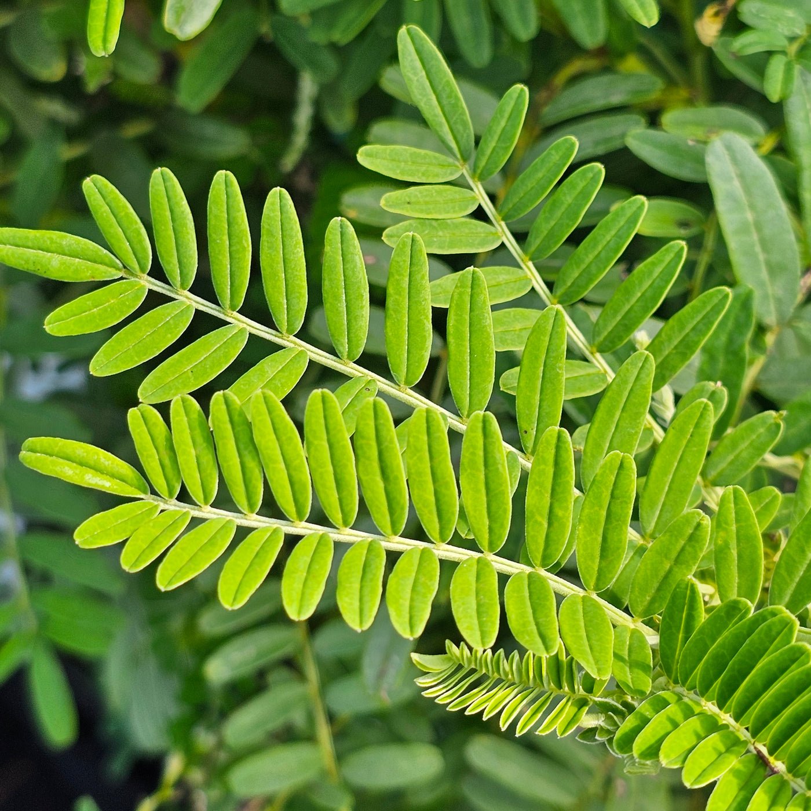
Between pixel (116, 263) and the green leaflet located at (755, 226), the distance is 0.095 meters.
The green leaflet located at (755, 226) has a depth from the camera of 0.179 meters.
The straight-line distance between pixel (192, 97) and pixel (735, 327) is 0.116 meters.
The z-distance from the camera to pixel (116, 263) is 0.152 meters.
